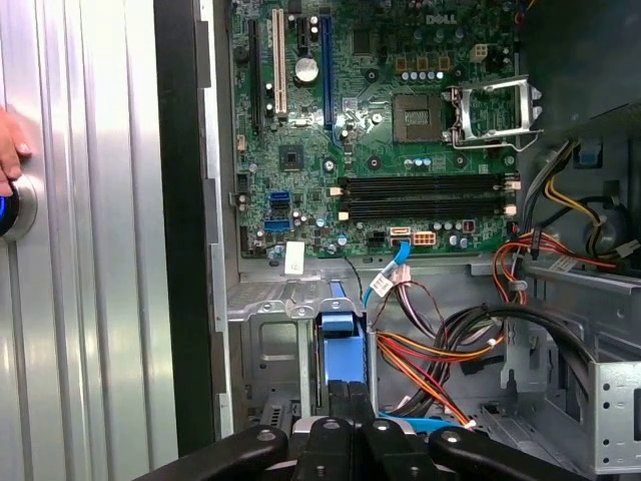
Which of the blue rail at (338, 325) and point (505, 341) is at the greater distance from the camera?
Answer:
point (505, 341)
Distance of point (463, 94) from the lens?
Answer:
0.333m
What's the distance between the blue rail at (338, 325) and point (353, 33)?
Answer:
0.259m
Depth to point (464, 176), please.
Answer:
0.338m
